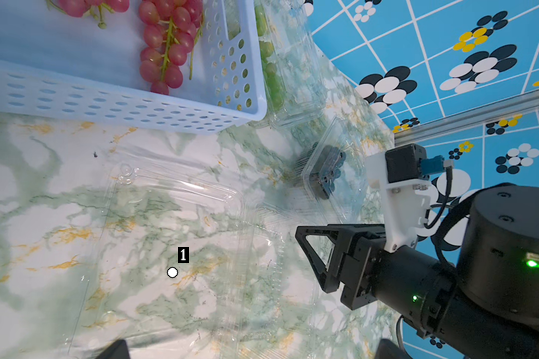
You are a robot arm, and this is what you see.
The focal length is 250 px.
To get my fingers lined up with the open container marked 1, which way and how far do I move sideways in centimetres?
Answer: 7.9 cm left
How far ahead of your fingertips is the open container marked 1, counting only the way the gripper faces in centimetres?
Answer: 14.6 cm
